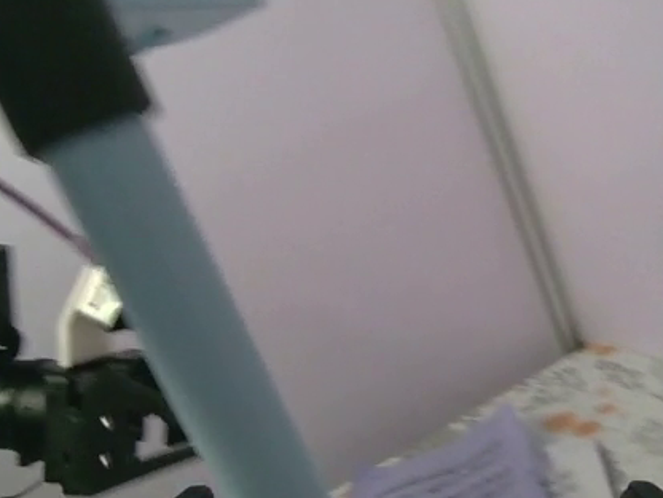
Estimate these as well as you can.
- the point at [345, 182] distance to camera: 846 millimeters
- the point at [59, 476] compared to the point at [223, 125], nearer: the point at [59, 476]
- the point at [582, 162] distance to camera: 750 millimeters
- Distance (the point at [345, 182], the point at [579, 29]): 322 millimeters
